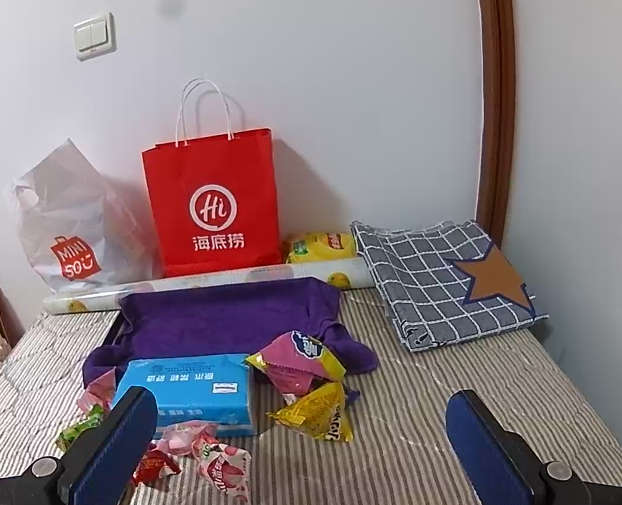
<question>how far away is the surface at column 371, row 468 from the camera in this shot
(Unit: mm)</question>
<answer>About 318mm.</answer>
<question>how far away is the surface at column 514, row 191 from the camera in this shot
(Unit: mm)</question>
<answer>About 694mm.</answer>
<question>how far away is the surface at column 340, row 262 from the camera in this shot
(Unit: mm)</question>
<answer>About 655mm.</answer>
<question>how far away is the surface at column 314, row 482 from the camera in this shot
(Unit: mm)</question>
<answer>About 307mm.</answer>
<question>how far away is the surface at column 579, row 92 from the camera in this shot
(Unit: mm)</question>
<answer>About 439mm.</answer>
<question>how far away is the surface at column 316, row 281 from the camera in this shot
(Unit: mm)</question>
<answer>About 613mm.</answer>
